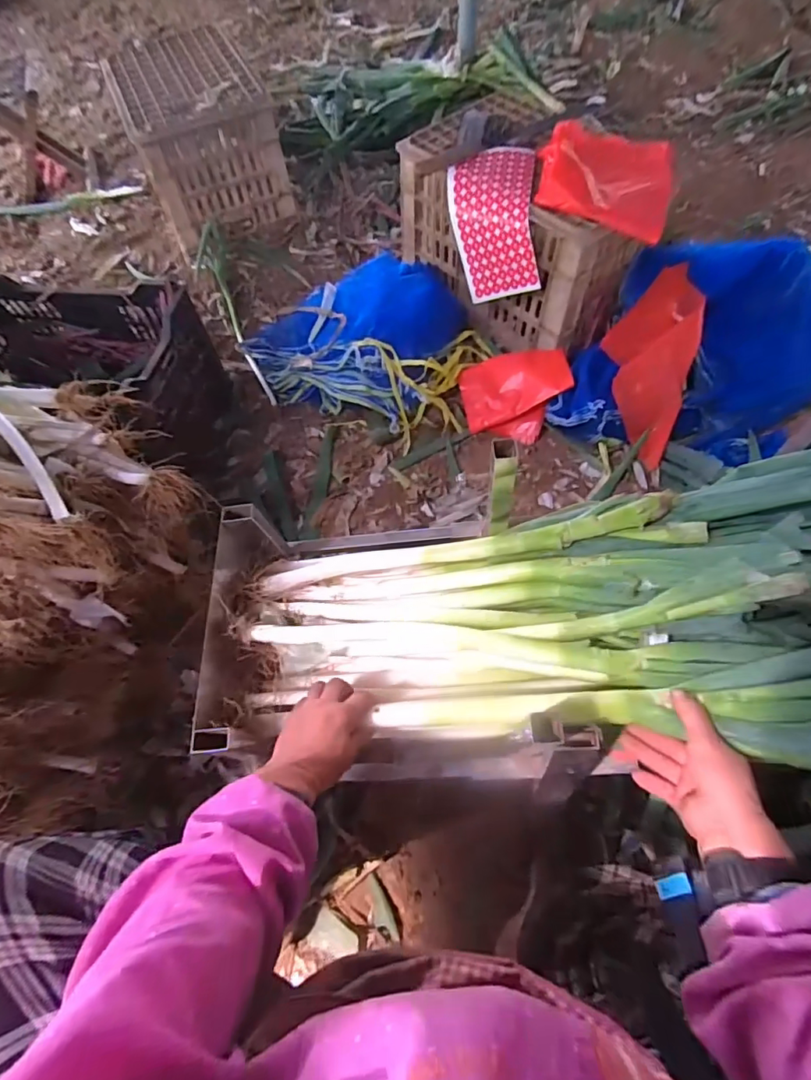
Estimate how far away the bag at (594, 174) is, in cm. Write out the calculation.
Endpoints: (537, 155), (672, 189)
Actual size ≈ 25.5 cm
Apparent size = sqrt((672 - 537)^2 + (189 - 155)^2) = 139 px
Focal length ≈ 510 px
Distance = focal length * actual size / apparent size = 510 * 25.5 / 139 = 93.6 cm
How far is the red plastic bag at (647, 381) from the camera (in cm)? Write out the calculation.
Endpoints: (685, 264), (631, 444)
Actual size ≈ 35.8 cm
Apparent size = sqrt((685 - 631)^2 + (444 - 264)^2) = 188 px
Distance = focal length * actual size / apparent size = 510 * 35.8 / 188 = 97.1 cm
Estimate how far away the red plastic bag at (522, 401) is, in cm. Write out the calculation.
Endpoints: (458, 384), (573, 384)
Actual size ≈ 23.6 cm
Apparent size = 573 - 458 = 115 px
Distance = focal length * actual size / apparent size = 510 * 23.6 / 115 = 104.7 cm
